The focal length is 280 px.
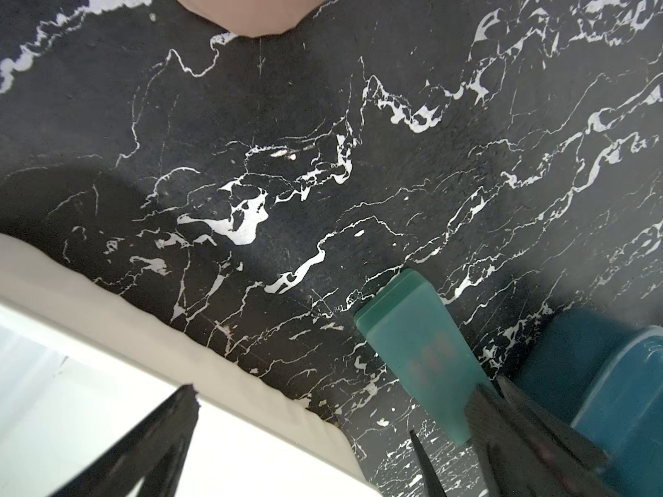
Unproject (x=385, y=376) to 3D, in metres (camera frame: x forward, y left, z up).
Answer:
(0.272, -0.052, -0.116)

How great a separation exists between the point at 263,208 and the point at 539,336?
1.117 feet

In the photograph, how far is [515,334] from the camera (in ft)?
1.020

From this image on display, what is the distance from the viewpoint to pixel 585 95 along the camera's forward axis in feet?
0.792

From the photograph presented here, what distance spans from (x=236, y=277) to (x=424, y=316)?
14.6 cm

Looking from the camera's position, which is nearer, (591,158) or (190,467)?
(190,467)

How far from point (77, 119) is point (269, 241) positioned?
12.1cm

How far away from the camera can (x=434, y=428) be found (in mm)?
318

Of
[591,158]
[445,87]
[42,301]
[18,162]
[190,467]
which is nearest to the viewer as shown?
[42,301]

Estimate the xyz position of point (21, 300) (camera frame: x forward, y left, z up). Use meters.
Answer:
(0.116, 0.127, -0.020)

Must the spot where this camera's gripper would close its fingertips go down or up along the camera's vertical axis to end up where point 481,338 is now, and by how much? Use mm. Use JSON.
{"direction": "down", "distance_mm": 41}

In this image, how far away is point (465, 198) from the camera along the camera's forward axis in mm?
237

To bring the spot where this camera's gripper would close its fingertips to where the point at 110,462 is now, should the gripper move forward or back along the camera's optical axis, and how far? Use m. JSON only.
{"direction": "back", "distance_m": 0.032}

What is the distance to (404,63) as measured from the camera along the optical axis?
7.46 inches

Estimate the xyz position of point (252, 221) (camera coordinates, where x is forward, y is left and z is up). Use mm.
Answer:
(193, 54, 18)

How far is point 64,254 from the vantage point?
0.168m

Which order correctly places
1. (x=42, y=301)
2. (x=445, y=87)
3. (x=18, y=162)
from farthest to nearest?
1. (x=445, y=87)
2. (x=18, y=162)
3. (x=42, y=301)

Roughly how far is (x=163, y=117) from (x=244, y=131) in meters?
0.045

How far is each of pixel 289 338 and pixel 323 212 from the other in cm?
10.0

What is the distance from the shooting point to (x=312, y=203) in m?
0.201

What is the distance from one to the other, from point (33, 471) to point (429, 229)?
28.5 cm

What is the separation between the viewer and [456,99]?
20.8 cm

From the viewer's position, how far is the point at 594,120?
252mm

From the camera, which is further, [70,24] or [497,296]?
[497,296]

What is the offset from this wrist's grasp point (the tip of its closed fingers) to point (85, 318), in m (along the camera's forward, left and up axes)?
(0.037, 0.117, 0.017)

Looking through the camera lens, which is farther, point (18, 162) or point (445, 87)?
point (445, 87)

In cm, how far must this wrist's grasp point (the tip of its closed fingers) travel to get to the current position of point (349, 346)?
15.6
